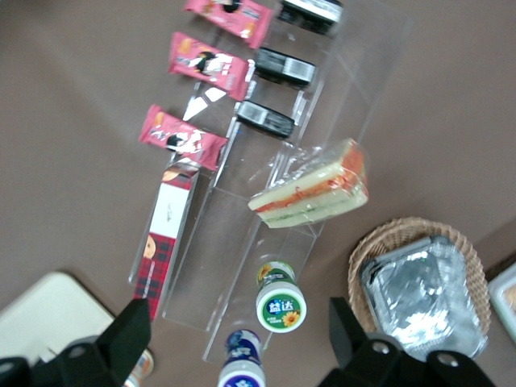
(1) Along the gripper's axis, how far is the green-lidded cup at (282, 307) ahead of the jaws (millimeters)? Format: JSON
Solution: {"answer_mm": 171}
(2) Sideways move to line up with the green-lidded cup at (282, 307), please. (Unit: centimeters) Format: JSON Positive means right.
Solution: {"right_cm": 3.2}
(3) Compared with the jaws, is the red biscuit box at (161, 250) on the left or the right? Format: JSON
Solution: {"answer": "left"}
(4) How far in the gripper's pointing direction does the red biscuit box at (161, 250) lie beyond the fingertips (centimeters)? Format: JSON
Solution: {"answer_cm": 28.3}
